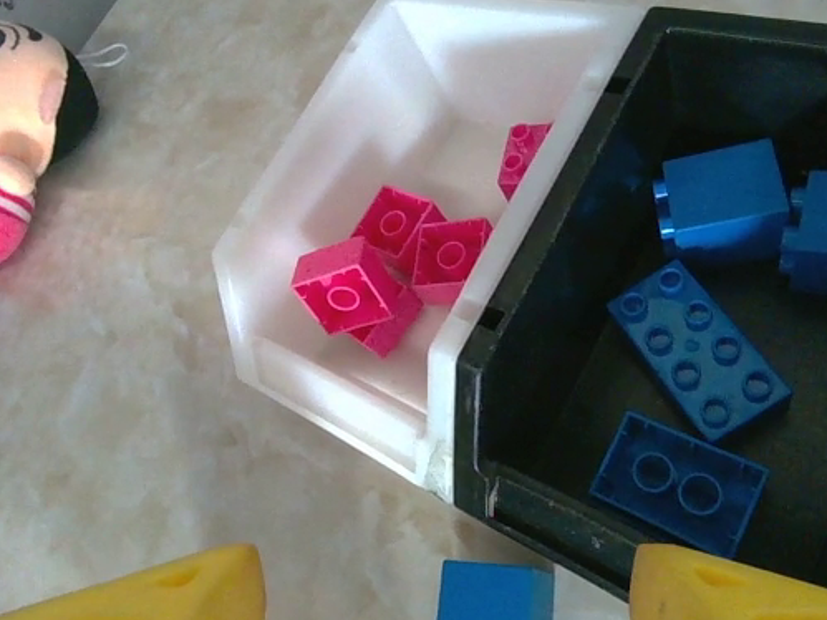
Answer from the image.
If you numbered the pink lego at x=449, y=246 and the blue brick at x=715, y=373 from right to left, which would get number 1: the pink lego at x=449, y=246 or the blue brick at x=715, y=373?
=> The blue brick
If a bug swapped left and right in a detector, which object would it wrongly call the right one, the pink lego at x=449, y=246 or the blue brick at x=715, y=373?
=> The pink lego
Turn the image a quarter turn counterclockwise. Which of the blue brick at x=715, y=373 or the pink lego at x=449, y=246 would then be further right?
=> The blue brick
